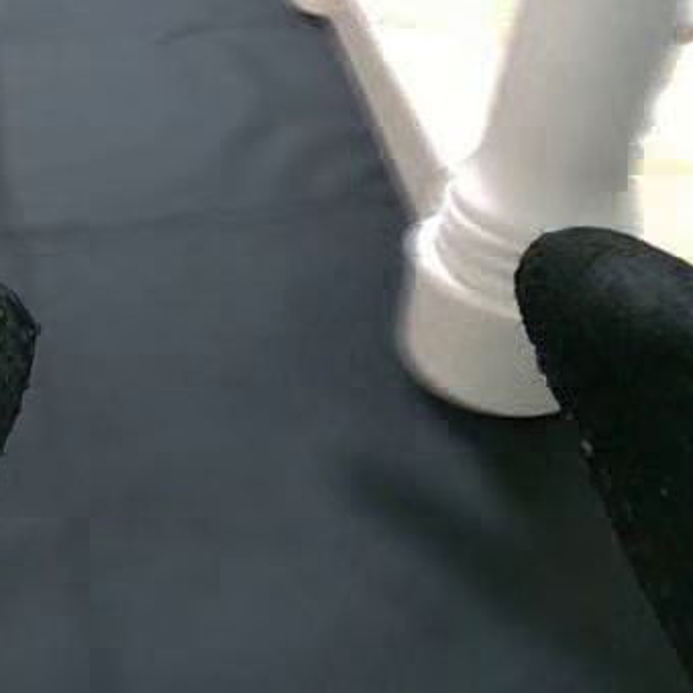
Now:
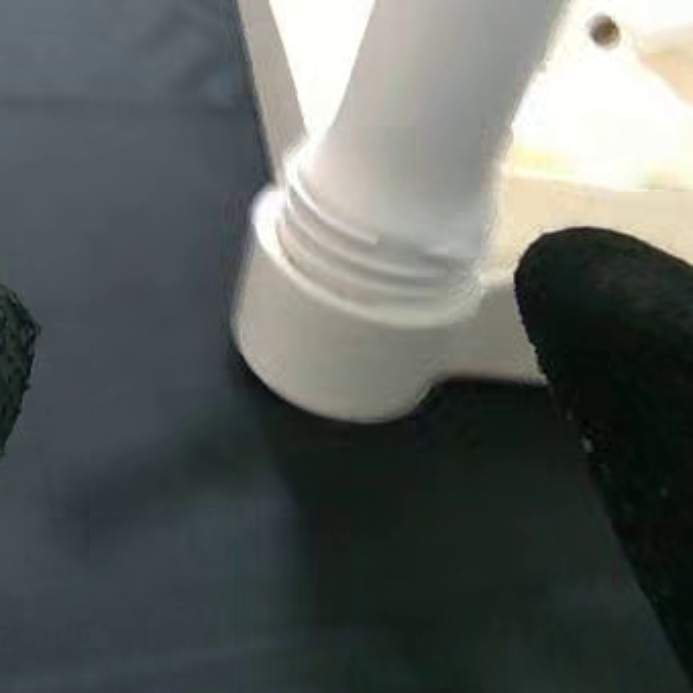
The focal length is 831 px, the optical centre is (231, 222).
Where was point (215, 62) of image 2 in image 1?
[318, 148]
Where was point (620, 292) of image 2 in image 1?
on the gripper
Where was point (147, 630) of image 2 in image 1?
out of view
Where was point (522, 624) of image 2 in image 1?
out of view
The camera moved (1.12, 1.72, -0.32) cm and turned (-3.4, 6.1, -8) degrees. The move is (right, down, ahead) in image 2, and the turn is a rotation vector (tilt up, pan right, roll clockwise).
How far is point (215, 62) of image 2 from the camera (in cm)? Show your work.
Same point in image 1: (318, 148)
Lens distortion: small
With the camera's turn undone = (318, 148) rotated by (3.4, -6.1, 8) degrees = (243, 105)
Parallax in y = 105 - 62 = 43 px
Pixels from centre = 105 - 222 = -117 px
Depth = (focal length * move down - pixels from centre * move ahead) / parallax = (831 * 1.72 - (-117) * (-0.32)) / 43 = (1429.32 - 37.44) / 43 = 1391.88 / 43 = 32.4 cm
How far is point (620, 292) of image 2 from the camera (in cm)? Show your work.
Same point in image 1: it moves with the camera, so can't triangulate
Estimated depth: about 8.3 cm
